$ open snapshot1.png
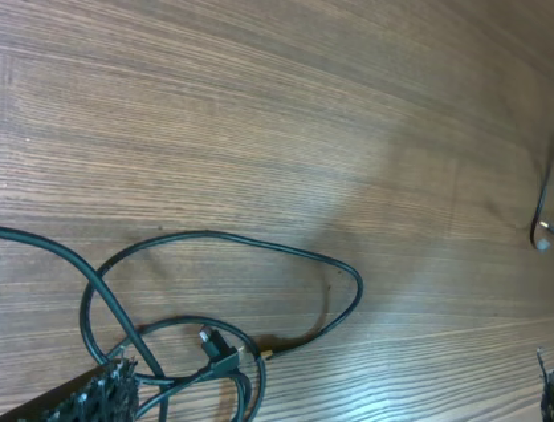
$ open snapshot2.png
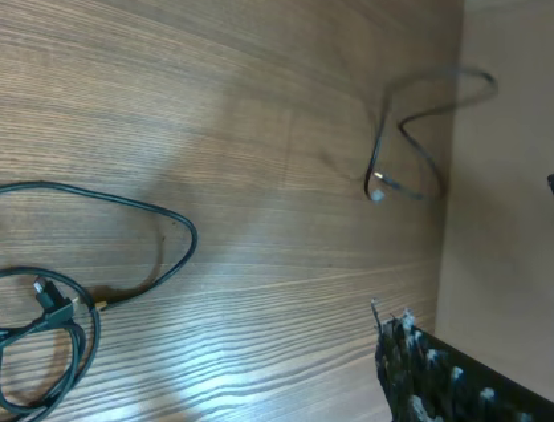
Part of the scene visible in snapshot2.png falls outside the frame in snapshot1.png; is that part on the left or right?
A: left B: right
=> B
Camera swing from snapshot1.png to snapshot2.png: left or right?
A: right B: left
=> A
